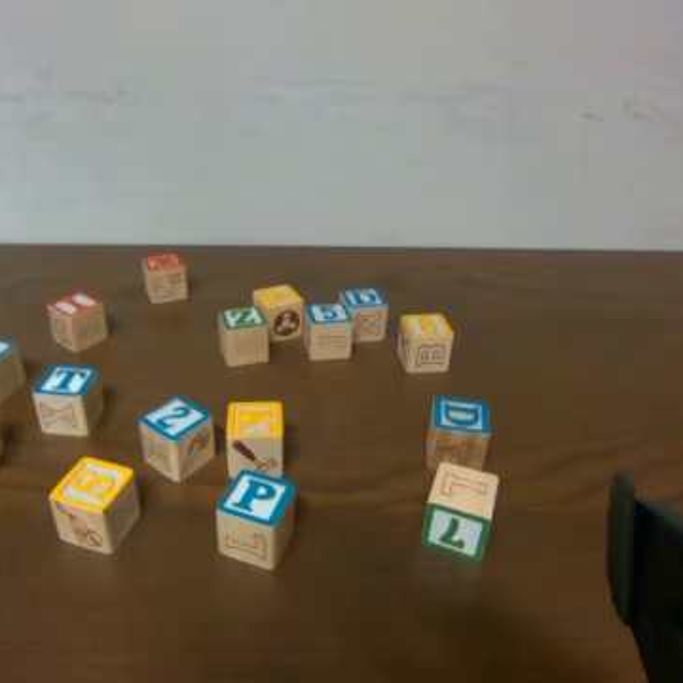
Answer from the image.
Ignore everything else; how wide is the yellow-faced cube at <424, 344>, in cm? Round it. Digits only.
4
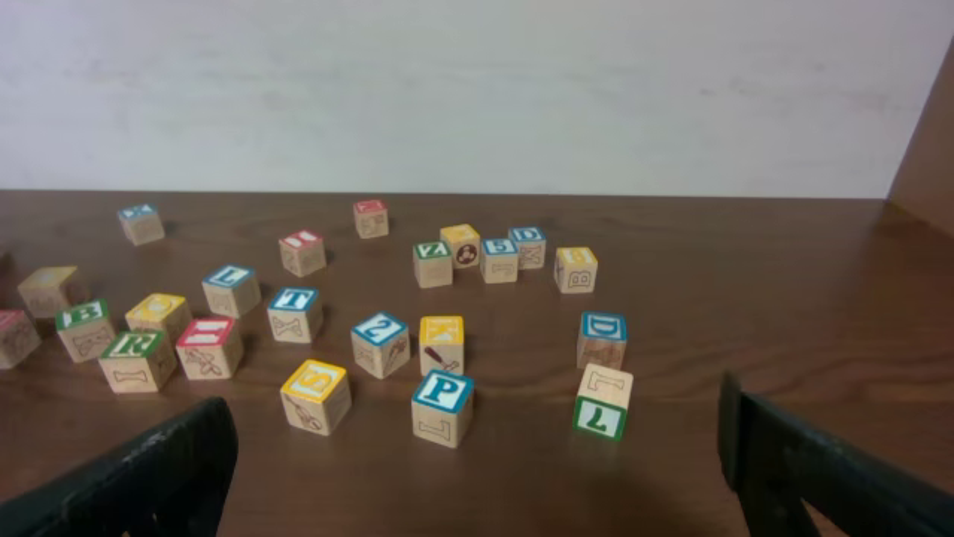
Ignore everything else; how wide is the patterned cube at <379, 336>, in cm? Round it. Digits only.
4
